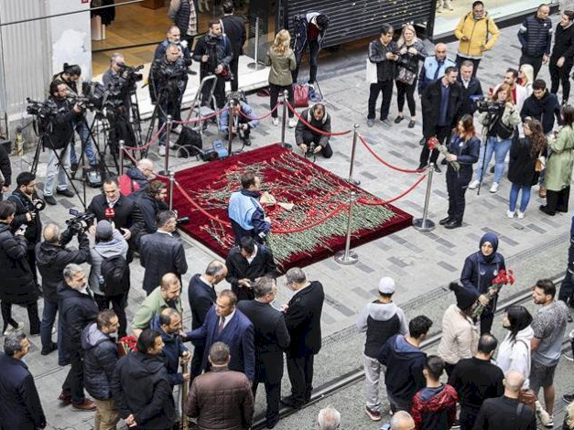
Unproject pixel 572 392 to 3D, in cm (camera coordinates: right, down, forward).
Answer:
(306, 190, 1120)

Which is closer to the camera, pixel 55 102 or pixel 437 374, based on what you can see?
pixel 437 374

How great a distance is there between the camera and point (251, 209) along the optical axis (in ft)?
38.6

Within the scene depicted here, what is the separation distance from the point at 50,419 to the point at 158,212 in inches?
96.7

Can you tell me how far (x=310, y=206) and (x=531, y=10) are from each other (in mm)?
10701

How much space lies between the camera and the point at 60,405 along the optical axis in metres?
10.4

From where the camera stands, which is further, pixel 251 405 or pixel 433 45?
pixel 433 45

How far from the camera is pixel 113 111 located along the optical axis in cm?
1445

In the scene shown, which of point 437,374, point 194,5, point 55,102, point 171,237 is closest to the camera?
point 437,374

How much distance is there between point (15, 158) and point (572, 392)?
8.62m

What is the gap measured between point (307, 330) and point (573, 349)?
113 inches

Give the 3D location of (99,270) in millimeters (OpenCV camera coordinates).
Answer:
(-1917, 566, 10707)

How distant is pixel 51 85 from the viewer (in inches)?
541

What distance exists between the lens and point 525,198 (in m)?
14.7

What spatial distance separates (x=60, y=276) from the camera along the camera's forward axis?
10641 millimetres

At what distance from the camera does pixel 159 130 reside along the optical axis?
14.9 metres

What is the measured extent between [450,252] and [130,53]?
770cm

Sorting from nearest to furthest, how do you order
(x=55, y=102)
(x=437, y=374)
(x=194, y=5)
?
(x=437, y=374) → (x=55, y=102) → (x=194, y=5)

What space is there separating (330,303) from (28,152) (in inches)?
222

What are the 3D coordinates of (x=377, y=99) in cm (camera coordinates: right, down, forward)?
(156, -199, 1800)

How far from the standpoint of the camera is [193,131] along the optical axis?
15.7 meters

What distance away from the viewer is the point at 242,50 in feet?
61.8

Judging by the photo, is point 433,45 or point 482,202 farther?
point 433,45
